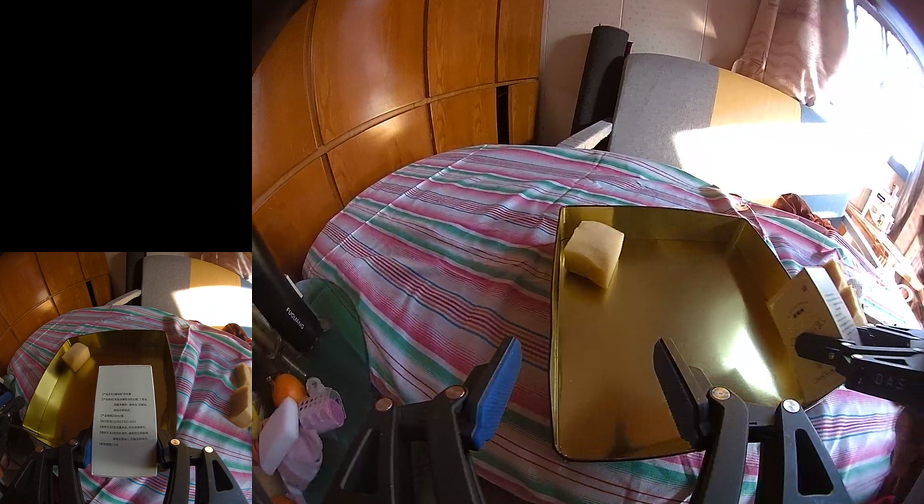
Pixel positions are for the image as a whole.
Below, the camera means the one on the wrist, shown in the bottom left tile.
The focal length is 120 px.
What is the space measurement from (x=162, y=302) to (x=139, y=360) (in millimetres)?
778

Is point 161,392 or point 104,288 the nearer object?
point 161,392

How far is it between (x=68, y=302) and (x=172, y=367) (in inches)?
40.81

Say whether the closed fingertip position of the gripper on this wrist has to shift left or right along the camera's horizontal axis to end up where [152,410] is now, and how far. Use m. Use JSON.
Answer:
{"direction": "right", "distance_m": 0.024}

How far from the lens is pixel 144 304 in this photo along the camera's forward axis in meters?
0.856

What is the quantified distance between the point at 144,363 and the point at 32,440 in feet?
1.113

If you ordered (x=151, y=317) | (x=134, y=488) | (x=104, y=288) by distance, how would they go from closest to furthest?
(x=134, y=488)
(x=151, y=317)
(x=104, y=288)

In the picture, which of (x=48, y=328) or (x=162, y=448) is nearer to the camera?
(x=162, y=448)

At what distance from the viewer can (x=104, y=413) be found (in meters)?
0.095

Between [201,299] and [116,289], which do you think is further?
[116,289]

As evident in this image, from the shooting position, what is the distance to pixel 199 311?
64.7 centimetres

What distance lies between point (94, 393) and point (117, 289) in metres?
1.370

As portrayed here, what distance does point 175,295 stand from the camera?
67.3 cm

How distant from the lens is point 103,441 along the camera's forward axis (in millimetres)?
84

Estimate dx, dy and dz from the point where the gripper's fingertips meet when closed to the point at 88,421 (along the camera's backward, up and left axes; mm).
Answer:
(-83, -36, 70)

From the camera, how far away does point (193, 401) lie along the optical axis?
20.6 cm

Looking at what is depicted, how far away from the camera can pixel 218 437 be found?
0.497 feet

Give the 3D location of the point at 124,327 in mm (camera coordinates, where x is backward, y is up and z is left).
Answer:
(-387, 177, 3)

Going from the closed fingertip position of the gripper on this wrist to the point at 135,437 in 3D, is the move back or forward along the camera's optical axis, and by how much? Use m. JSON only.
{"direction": "back", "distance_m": 0.042}

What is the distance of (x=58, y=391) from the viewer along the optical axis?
10.26 inches

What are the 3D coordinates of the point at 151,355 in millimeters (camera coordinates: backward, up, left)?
(-287, 57, -63)

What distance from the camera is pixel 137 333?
280mm

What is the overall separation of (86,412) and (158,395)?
0.145 m

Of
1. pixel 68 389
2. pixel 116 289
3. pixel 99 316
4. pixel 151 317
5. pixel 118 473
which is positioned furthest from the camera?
pixel 116 289

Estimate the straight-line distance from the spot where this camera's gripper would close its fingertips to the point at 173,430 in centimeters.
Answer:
7.3

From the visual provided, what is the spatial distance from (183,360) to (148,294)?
32.52 inches

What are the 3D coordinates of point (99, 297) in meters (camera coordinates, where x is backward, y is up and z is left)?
(-1.006, 0.839, 0.261)
